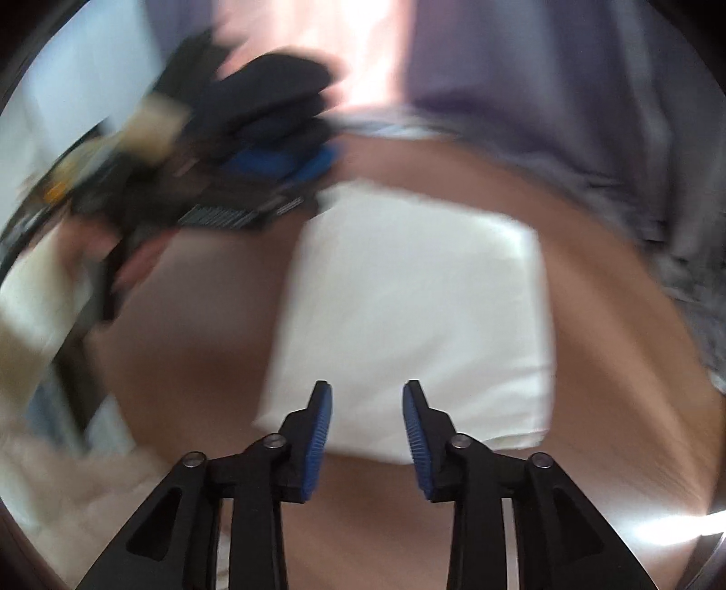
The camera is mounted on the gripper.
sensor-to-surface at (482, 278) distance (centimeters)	24.4
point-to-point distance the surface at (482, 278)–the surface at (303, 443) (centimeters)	21.7
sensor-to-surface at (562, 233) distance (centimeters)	29.0
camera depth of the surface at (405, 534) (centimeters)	14.7
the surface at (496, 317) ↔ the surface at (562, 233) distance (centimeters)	19.0
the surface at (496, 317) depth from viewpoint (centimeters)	22.1
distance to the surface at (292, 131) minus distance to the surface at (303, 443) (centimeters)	20.2
